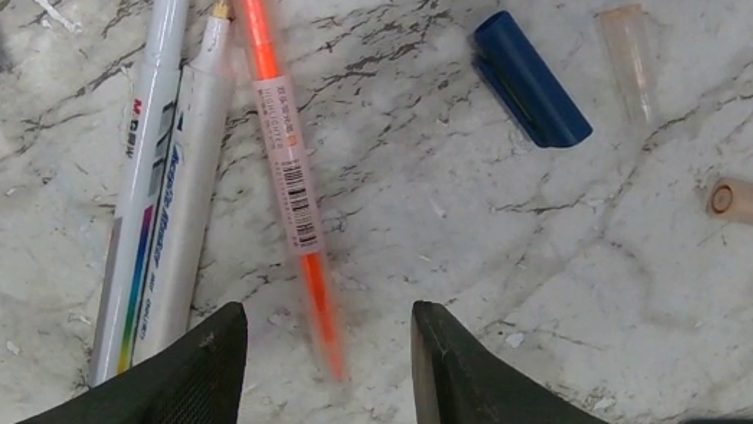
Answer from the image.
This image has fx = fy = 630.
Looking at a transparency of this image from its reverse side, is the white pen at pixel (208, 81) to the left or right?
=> right
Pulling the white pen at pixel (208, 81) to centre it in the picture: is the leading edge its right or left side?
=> right
